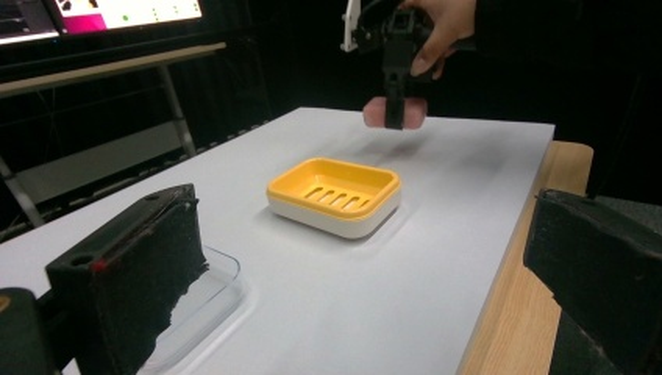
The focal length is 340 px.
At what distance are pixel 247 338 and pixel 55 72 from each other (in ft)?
4.34

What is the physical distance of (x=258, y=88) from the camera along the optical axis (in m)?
2.17

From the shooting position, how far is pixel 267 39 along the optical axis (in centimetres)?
185.8

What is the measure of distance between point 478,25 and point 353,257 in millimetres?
279

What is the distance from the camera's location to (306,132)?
2.077ft

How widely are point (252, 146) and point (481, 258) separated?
44.1 cm

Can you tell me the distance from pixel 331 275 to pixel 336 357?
7.7 cm

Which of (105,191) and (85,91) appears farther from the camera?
(105,191)

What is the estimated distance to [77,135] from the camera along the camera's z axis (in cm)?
185.9

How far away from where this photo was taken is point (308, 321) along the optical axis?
249 mm

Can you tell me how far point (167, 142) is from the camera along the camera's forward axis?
1.85 meters

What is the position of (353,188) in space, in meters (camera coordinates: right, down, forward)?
(0.026, 0.001, 0.392)

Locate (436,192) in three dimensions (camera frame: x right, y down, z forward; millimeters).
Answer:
(119, 6, 383)

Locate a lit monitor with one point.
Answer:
(117, 13)

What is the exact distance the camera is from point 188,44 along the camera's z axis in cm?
139.9

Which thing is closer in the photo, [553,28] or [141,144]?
[553,28]

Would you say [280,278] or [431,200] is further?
[431,200]

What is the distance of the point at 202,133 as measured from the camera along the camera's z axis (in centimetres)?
236.9
